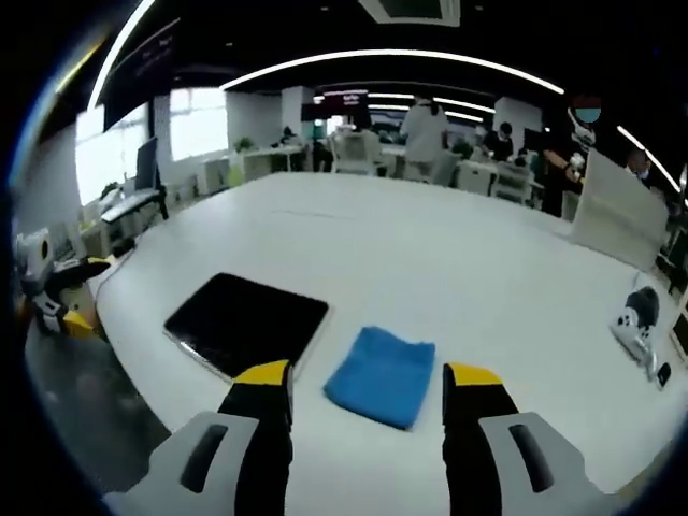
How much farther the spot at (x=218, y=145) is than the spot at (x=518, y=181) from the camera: 1.9 m.
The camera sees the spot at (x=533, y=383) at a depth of 0.2 m.
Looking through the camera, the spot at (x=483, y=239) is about 0.5 m away.
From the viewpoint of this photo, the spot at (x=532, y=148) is 2.7 m away.
